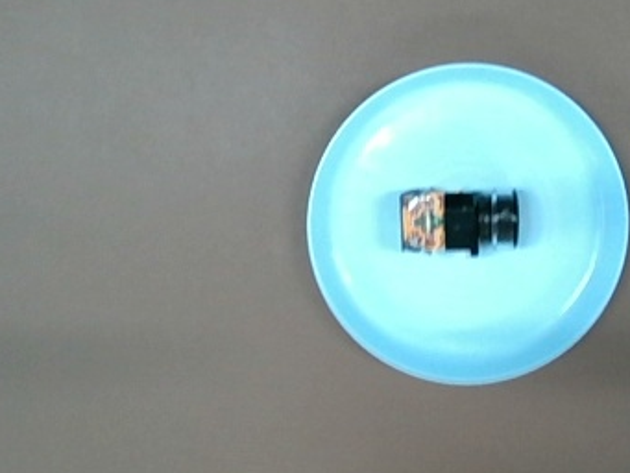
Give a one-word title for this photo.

Plate

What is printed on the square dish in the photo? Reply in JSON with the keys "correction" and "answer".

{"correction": "The dish is round, not square.", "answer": "No print can be seen on it."}

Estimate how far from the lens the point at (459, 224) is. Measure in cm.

about 40 centimetres

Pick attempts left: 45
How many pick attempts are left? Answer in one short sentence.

There are 45 pick attempts left.

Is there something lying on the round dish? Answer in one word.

Yes

